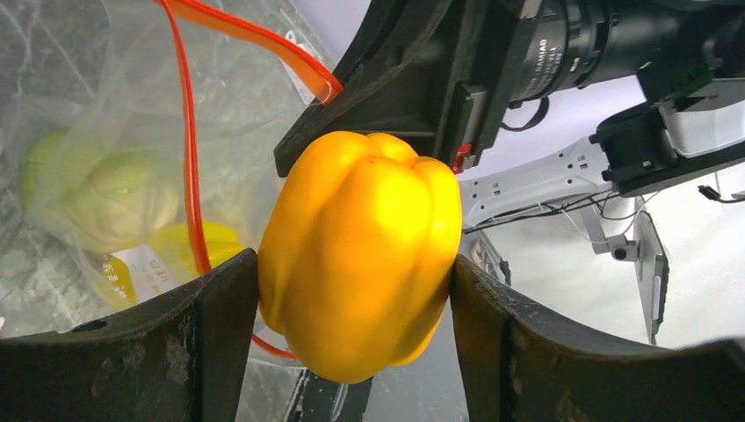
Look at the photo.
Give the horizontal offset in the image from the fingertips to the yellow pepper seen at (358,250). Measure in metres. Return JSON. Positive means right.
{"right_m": 0.002}
